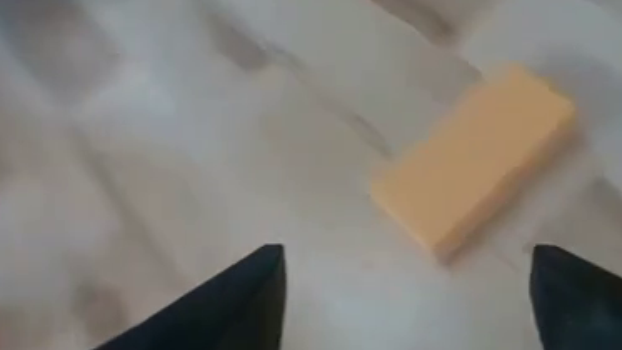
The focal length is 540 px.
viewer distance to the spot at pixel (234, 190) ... 204 mm.
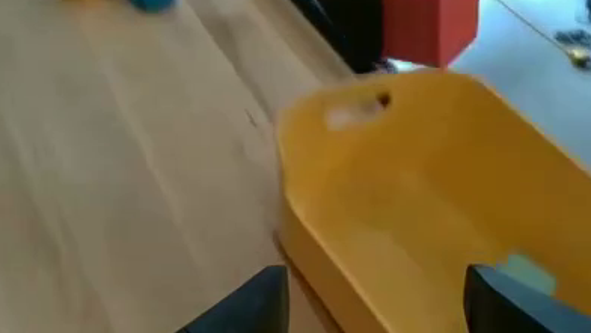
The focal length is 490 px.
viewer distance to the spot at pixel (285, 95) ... 375 mm.
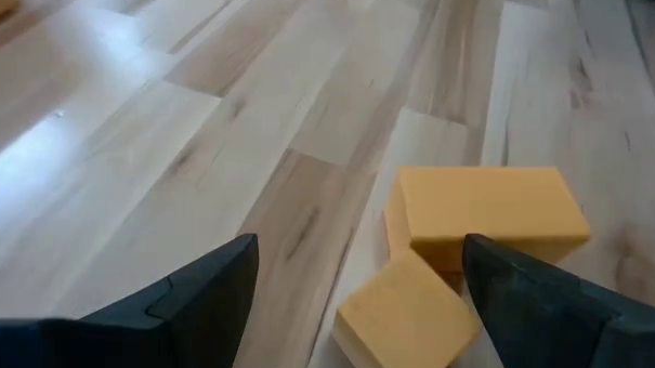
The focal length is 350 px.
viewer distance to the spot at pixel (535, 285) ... 73 mm.
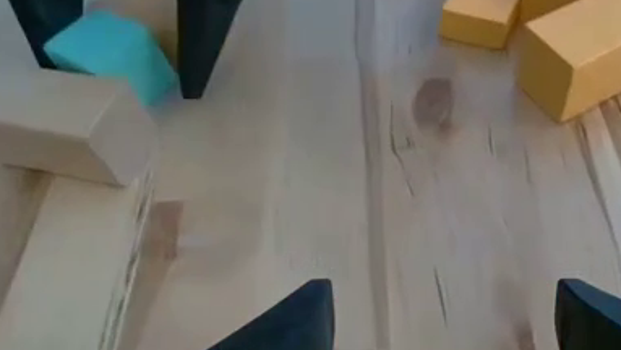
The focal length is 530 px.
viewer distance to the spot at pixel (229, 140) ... 225 mm.
